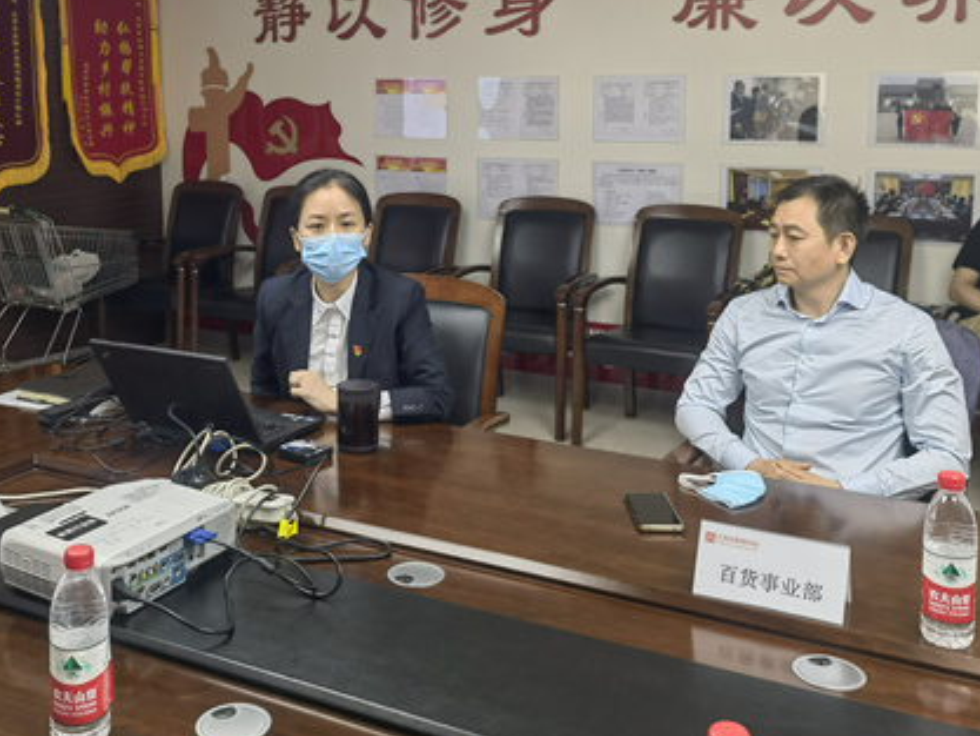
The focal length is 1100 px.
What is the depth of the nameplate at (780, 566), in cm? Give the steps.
Edge pixels: (695, 557), (850, 587)
True size: about 22.7 cm
Apparent size = sqrt((850 - 695)^2 + (587 - 557)^2) = 158 px
Depth = focal length * true size / apparent size = 1100 * 22.7 / 158 = 158.0 cm
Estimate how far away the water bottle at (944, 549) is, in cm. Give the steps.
Edge pixels: (954, 470), (948, 649)
True size: about 24.1 cm
Apparent size = sqrt((954 - 948)^2 + (649 - 470)^2) = 179 px
Depth = focal length * true size / apparent size = 1100 * 24.1 / 179 = 148.1 cm
